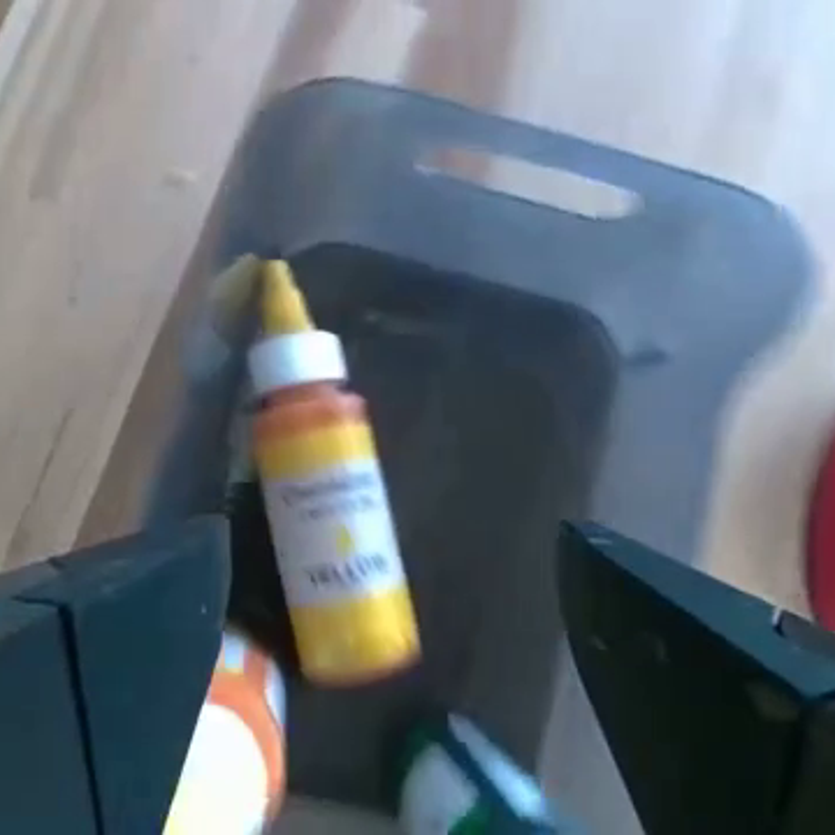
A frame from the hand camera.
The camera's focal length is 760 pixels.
What is the distance between the camera and the yellow bottle?
A: 40.1 cm B: 20.4 cm
Answer: B: 20.4 cm
For a two-finger grasp, how wide is the yellow bottle?
A: 3.4 cm B: 5.3 cm
Answer: A: 3.4 cm
Give me the direct distance from the yellow bottle located at column 330, row 534 to the grey tub located at column 690, row 279.
A: 15.9 cm B: 28.3 cm C: 50.4 cm D: 89.8 cm
Answer: A: 15.9 cm
How long is the yellow bottle in actual size?
A: 26.6 cm B: 12.4 cm
Answer: B: 12.4 cm
